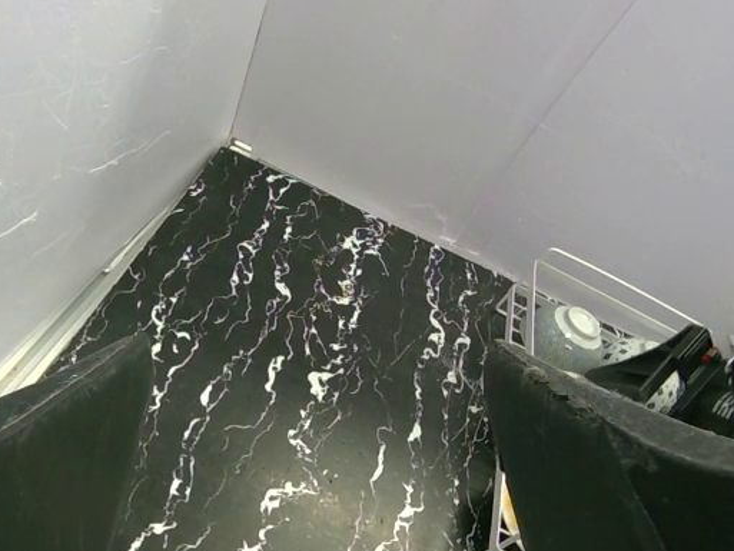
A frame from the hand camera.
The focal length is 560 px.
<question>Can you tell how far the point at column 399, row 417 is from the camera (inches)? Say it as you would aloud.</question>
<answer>twenty-six inches</answer>
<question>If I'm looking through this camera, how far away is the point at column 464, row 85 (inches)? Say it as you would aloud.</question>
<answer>thirty-one inches</answer>
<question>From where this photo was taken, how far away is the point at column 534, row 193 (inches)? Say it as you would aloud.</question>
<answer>thirty-four inches</answer>
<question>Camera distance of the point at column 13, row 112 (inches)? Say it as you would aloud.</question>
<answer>fifteen inches</answer>
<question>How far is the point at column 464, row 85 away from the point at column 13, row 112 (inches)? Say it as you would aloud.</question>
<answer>twenty-three inches</answer>
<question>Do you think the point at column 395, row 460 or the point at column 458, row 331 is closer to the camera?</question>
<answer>the point at column 395, row 460</answer>
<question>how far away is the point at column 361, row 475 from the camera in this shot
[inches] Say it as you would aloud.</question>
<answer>twenty-three inches</answer>
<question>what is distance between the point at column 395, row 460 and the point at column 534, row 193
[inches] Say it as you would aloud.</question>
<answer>eighteen inches</answer>
